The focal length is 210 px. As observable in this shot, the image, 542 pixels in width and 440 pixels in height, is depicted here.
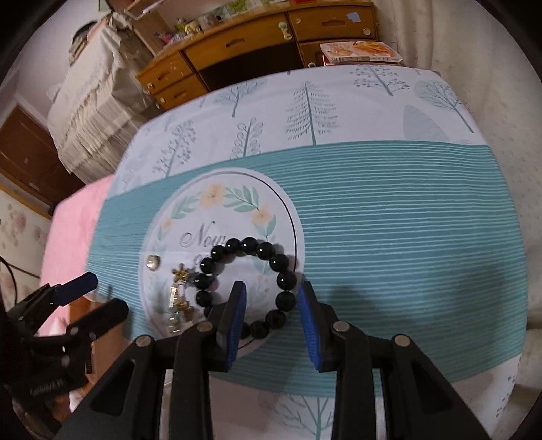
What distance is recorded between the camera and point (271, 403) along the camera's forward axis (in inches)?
5.01

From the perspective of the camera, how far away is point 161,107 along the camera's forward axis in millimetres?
965

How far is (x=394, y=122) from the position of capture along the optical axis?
0.180 metres

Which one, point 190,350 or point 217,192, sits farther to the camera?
point 217,192

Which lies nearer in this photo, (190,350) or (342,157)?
(190,350)

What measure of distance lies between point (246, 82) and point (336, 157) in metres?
0.253

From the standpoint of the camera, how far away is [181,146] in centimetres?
28.6

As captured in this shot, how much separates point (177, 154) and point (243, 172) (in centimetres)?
14.1

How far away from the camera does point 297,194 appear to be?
18.6 centimetres

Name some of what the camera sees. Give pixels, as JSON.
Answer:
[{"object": "black bead bracelet", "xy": [249, 244]}]

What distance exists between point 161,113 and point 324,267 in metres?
1.368

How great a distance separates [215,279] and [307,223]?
0.316 ft

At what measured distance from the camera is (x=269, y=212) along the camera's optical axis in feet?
0.620

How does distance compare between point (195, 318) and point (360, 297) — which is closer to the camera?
point (360, 297)

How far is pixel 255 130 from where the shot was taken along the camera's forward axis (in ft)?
0.782

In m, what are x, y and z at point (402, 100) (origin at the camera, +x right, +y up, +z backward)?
(0.169, 0.171, -0.186)

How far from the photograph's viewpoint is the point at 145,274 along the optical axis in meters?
0.218

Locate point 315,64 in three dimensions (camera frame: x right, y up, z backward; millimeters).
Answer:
(188, 732, -664)
